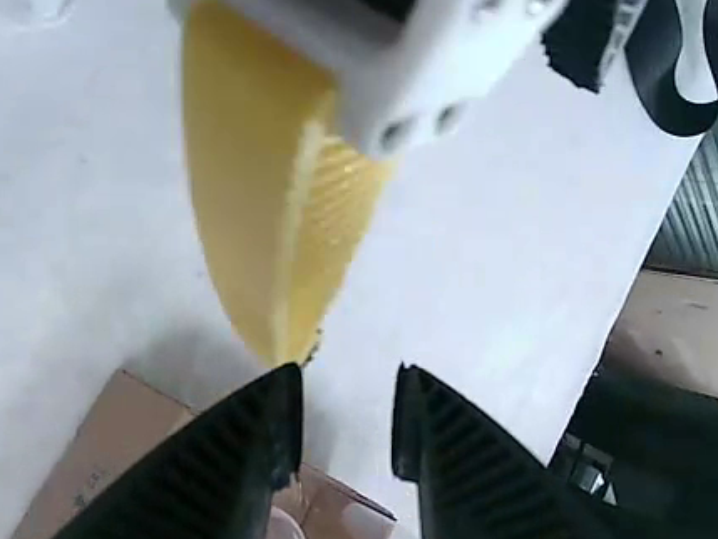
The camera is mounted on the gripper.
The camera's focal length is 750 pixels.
> how far apart the spot at pixel [191, 390] and the spot at pixel [151, 201]
(in m) Tell me briefly.
Around 0.085 meters.
> how far apart the spot at pixel [534, 261] and the spot at pixel [474, 221]
(in m) Tell me briefly.
Around 0.079 meters.
> how far apart the spot at pixel [198, 514] and the spot at pixel [502, 128]
(in m) Tell me briefly.
Around 0.405 meters.
> With the spot at pixel [502, 128] as zero, what's the depth of the spot at pixel [641, 52]? (in m) Tell me briefly.
That's about 0.098 meters.
